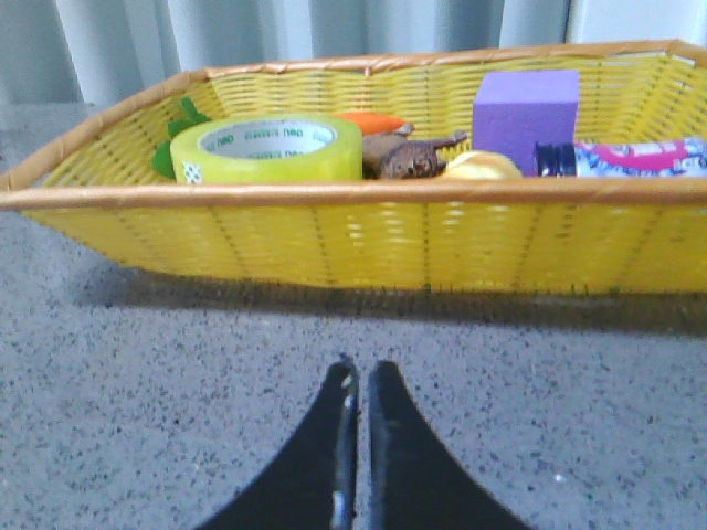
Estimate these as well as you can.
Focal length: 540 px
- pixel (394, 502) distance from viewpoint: 6.6 centimetres
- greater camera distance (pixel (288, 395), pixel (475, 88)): Pixel (475, 88)
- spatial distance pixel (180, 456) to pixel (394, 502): 14.9 centimetres
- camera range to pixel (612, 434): 19.1 centimetres
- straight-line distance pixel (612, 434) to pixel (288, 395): 11.9 centimetres
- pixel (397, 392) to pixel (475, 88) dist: 38.3 centimetres
